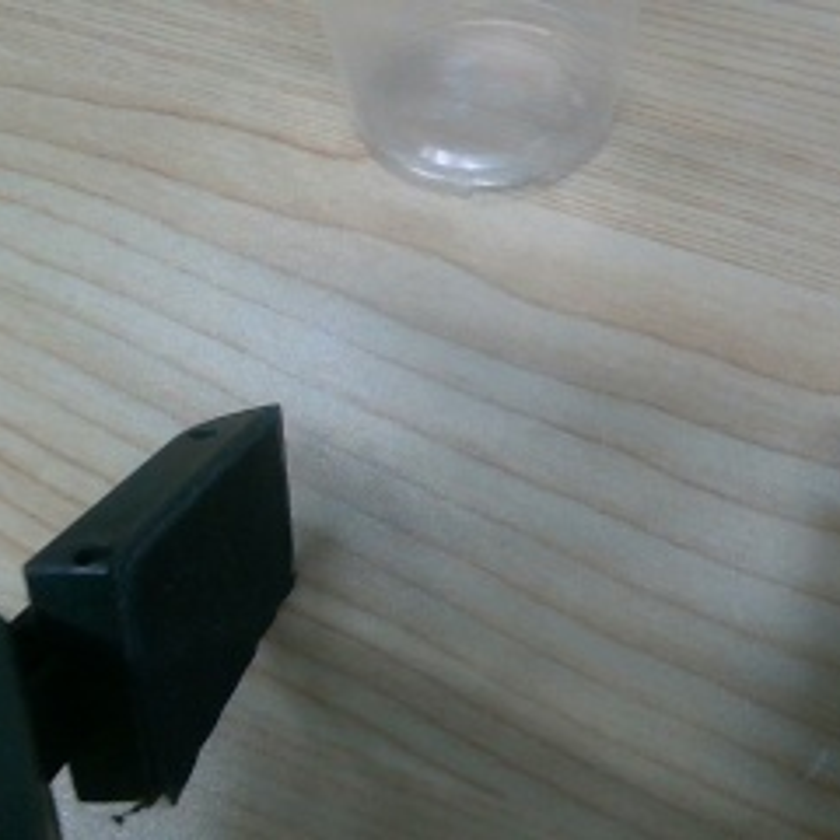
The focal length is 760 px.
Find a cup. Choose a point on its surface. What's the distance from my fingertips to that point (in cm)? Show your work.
Where the fingertips would meet: at (573, 463), depth ≈ 11.2 cm
Cup: at (481, 78), depth ≈ 13.5 cm
Ahead = object depth - fingertip depth = 13.5 - 11.2 = 2.3 cm
Right of the fingertips ≈ -1.4 cm
Down from the fingertips ≈ -6.7 cm
Total distance = √(ahead² + right² + down²) = √(2.3² + (-1.4)² + (-6.7)²) = 7.2 cm
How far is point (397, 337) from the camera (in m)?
0.12
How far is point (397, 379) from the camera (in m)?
0.12
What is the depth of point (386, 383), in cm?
11.5
